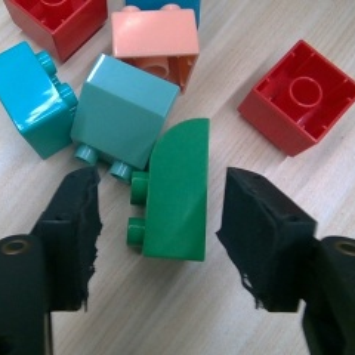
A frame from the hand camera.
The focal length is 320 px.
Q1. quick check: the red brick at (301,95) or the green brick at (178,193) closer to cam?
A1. the green brick

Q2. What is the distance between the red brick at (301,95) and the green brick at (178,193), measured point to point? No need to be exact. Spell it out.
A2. seven centimetres

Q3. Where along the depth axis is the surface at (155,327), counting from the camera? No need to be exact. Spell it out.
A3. twelve centimetres

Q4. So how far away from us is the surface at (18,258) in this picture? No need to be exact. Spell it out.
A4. six centimetres

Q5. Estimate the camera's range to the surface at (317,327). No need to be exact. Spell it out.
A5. seven centimetres

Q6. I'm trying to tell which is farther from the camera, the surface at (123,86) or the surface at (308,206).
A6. the surface at (308,206)

